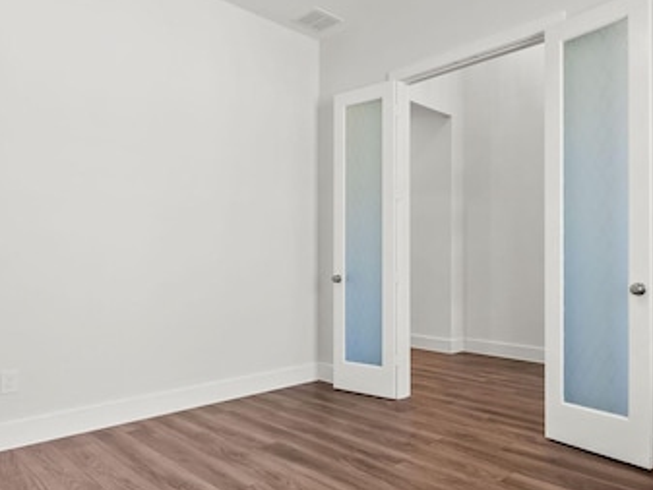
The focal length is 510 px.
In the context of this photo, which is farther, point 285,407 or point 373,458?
point 285,407

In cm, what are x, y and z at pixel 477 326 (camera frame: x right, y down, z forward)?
(175, 93, 562)

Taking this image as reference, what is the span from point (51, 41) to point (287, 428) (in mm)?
2753

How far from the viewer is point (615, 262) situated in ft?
8.31

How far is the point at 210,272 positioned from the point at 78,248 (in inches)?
35.5

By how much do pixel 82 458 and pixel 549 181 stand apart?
9.86ft

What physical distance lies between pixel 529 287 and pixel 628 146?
9.56ft

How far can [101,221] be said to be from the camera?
3.53 meters

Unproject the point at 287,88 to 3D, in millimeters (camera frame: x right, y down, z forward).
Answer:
(-292, -1333, 4515)

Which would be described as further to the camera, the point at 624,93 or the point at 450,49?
the point at 450,49

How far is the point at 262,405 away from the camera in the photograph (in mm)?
3794

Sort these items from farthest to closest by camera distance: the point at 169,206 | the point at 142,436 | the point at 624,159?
the point at 169,206 → the point at 142,436 → the point at 624,159

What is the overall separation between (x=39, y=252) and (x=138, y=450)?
1.30 metres

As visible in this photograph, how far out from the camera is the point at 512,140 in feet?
17.8

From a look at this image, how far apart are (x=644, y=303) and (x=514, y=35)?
1.83 m

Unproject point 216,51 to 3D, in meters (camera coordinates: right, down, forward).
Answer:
(-0.80, -1.46, 4.10)

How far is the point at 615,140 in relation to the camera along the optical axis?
100 inches

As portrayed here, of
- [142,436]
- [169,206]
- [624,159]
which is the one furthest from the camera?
[169,206]

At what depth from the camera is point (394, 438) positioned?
9.62 feet

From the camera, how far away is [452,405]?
3577 millimetres

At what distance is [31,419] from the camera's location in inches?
126

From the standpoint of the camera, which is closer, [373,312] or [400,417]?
[400,417]

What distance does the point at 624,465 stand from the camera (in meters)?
2.38
